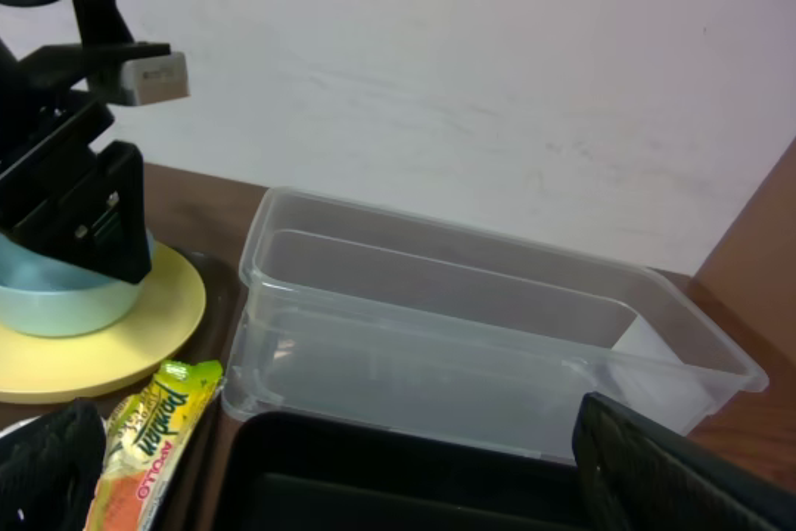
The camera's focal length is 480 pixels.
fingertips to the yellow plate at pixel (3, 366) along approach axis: 6.2 inches
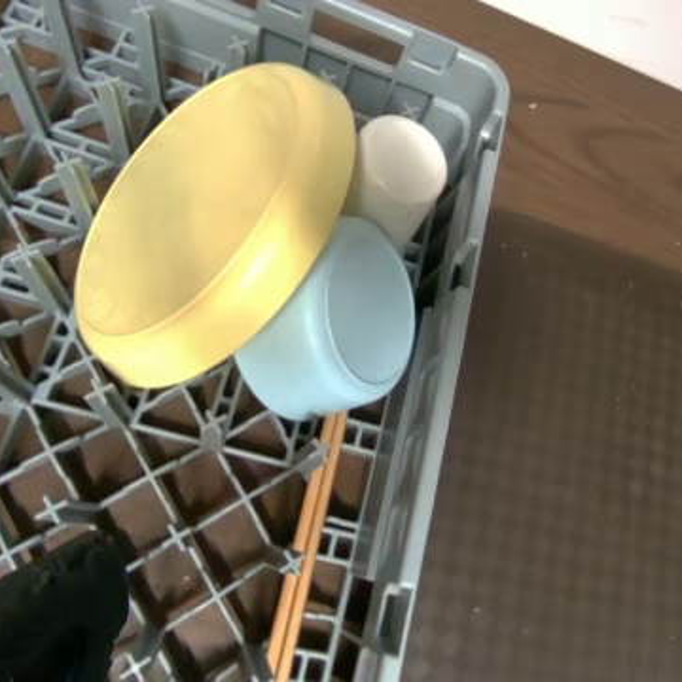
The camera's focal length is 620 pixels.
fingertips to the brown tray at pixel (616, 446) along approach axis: 12.0 inches
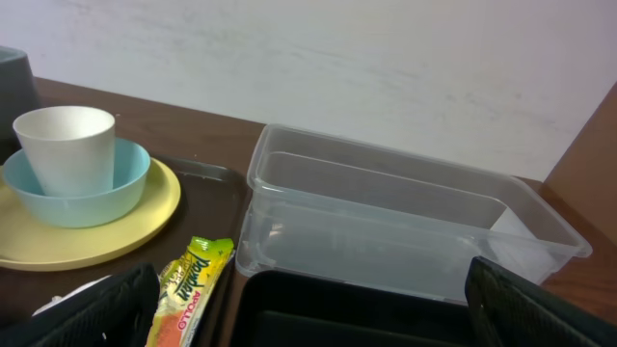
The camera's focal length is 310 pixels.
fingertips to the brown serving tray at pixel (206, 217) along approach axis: 8.7 inches
